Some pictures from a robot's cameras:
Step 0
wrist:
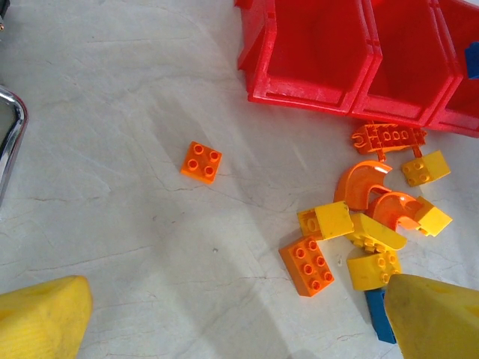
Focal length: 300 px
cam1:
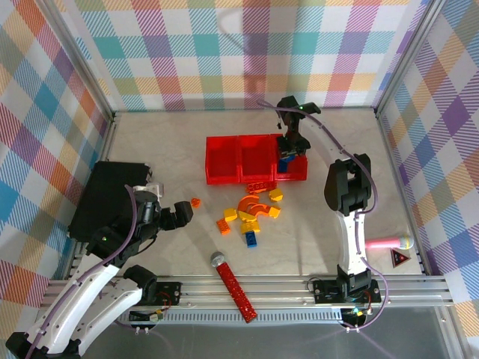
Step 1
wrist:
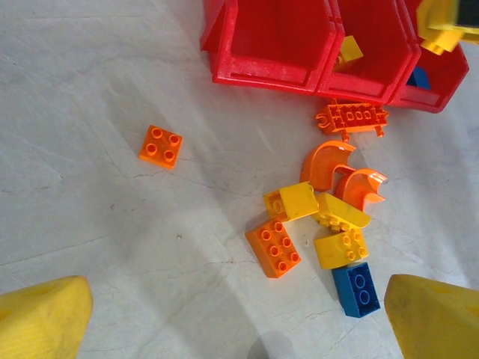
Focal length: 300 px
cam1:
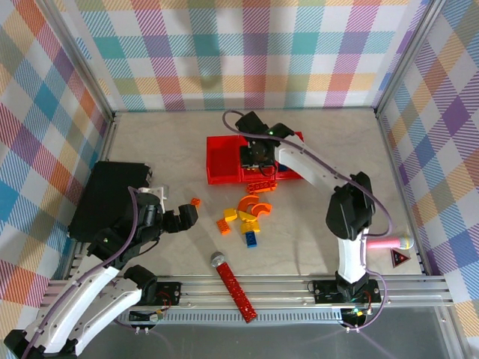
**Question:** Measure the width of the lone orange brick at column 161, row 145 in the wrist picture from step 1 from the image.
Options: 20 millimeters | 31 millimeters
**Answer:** 31 millimeters

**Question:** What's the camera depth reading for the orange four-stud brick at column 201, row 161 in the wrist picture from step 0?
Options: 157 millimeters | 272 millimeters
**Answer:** 272 millimeters

